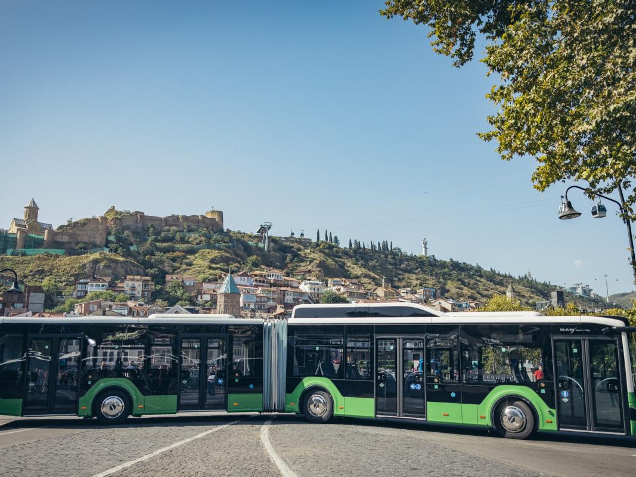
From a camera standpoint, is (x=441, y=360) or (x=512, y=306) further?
(x=512, y=306)

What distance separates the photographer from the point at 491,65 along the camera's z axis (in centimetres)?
1197

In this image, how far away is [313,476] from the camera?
705 centimetres

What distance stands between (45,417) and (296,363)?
7.28m

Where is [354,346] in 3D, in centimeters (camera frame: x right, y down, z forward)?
(95, 282, 1389)

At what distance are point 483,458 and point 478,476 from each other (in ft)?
5.56

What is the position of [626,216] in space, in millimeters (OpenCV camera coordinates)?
(7185, -506, 12565)

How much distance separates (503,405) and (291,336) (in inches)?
218

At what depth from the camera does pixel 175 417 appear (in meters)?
15.2

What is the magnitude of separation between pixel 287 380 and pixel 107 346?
4.78 meters

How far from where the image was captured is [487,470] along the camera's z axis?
25.8ft

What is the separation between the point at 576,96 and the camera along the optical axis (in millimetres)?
10671

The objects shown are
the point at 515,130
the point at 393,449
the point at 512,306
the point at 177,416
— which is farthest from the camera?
the point at 512,306

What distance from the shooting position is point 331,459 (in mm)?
8407

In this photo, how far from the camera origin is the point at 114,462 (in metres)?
7.94

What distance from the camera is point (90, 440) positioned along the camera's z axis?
10.3 metres

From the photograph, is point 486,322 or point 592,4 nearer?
point 592,4

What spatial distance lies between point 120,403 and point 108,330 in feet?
6.17

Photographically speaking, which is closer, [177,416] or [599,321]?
[599,321]

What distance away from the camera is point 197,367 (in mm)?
13691

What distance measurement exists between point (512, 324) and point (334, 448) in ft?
17.7

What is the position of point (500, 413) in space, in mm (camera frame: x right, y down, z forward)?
(4192, 4027, 12309)

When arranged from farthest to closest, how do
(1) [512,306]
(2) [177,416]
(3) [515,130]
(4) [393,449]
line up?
(1) [512,306], (2) [177,416], (3) [515,130], (4) [393,449]
